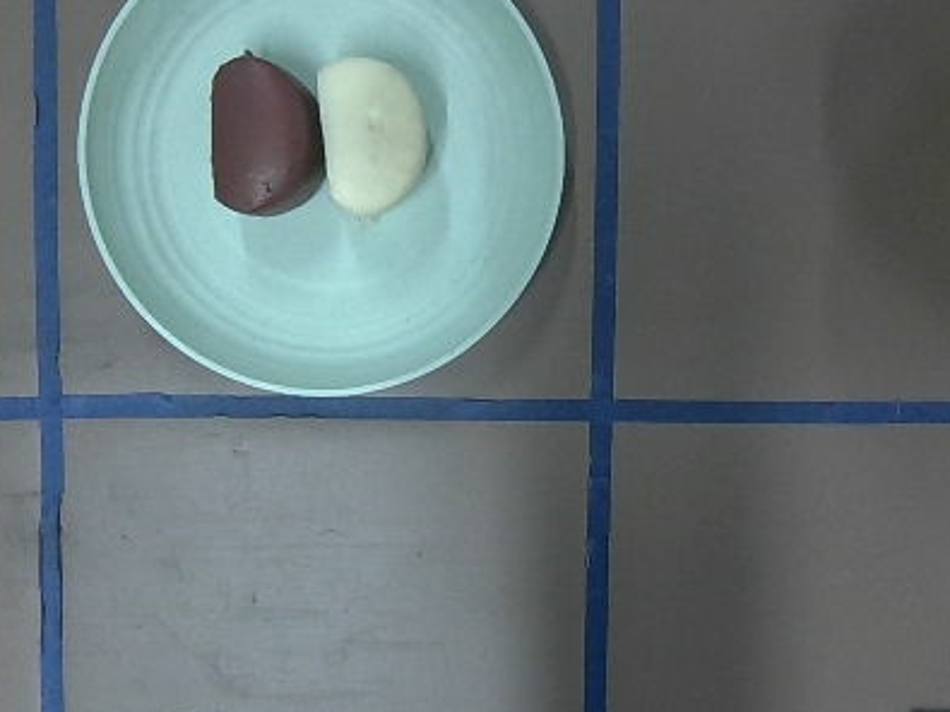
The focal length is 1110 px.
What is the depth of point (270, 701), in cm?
49.7
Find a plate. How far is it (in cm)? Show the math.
Position in the image: (316, 301)
Endpoints: (80, 150), (563, 150)
Span in pixels = 563 - 80 = 483 px
Real span: about 20.0 cm
Depth = focal length * real span / span in pixels = 1110 * 20.0 / 483 = 46.0 cm
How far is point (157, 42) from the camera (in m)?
0.468
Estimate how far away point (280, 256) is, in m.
0.483
